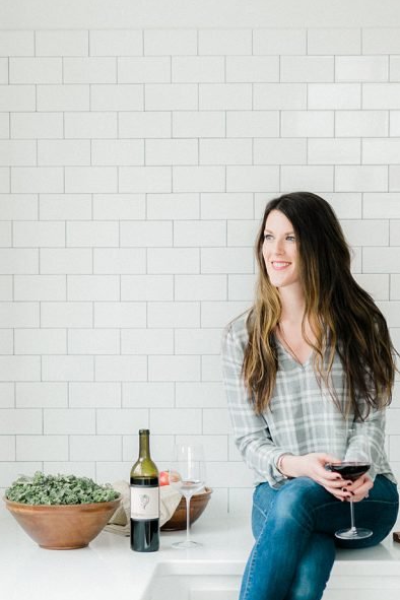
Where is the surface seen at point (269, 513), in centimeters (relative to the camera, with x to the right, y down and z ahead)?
(18, 56, 274)

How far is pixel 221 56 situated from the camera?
344cm

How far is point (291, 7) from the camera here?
11.2ft

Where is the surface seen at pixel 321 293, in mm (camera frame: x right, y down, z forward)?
(353, -17, 3073)

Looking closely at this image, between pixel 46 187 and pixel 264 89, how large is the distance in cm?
77

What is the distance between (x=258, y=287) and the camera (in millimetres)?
3154

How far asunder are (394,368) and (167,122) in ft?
3.57

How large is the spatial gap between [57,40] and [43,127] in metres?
0.28

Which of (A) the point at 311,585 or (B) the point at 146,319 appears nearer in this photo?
(A) the point at 311,585

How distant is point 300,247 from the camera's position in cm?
308

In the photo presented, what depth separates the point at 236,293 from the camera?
11.3 ft

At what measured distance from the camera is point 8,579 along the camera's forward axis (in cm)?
259

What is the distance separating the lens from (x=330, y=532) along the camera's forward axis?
278cm

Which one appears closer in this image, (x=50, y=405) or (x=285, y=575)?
(x=285, y=575)

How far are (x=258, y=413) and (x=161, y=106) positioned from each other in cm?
106

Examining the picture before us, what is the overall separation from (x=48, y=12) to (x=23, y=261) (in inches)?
31.4

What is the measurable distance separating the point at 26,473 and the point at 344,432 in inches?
43.6

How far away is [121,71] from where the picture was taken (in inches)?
136

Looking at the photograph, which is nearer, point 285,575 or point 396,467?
point 285,575

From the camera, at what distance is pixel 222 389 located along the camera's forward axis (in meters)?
3.44

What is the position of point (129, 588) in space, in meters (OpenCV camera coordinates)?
(-0.17, 0.69, 2.51)
